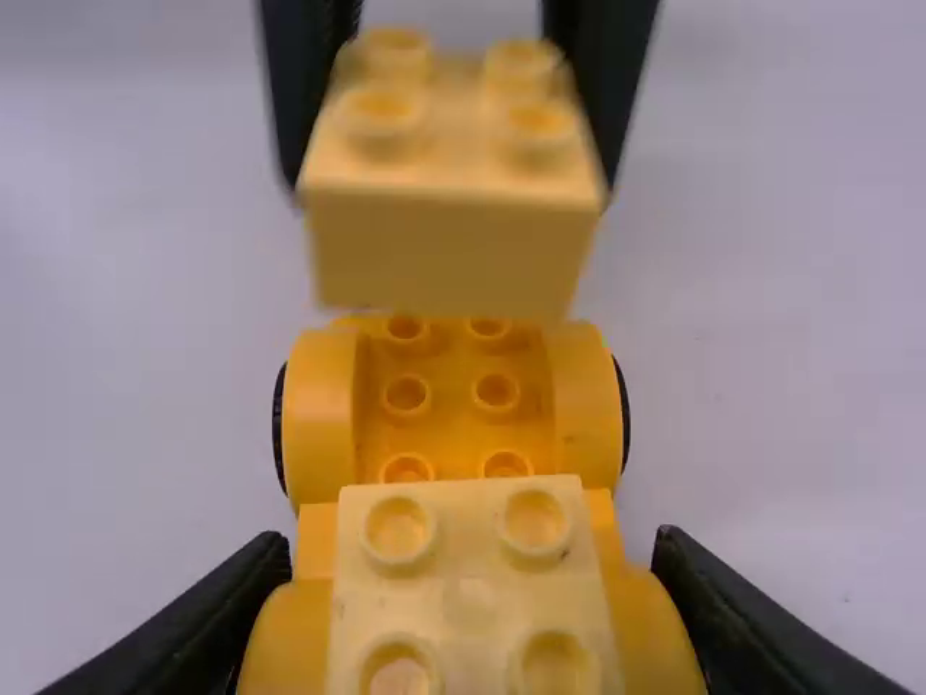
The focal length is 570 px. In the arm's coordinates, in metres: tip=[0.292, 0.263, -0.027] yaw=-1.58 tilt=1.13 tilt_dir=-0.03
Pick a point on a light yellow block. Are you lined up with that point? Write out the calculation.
Light yellow block: pixel (466, 581)
Going straight down, the gripper lands at: (468, 562)
Error right in the image ≈ -0.001 m
Error up in the image ≈ -0.012 m
Image right, in the arm's axes = (cos(yaw), sin(yaw)) = (cos(-1.58), sin(-1.58)) = (-0.009, -1.000)
Image up, in the arm's axes = (-sin(yaw), cos(yaw)) = (1.000, -0.009)
Move = error right × image right + error up × image up = -0.001 × (-0.009, -1.000) + (-0.012) × (1.000, -0.009) = (-0.012, 0.001) m
New position = tip + move = (0.292, 0.263) + (-0.012, 0.001) = (0.280, 0.264) m
Length of the move = √((-0.012)² + 0.001²) = 0.012 m
Lined up (within 0.02 m)? 0.012 < 0.02, so yes
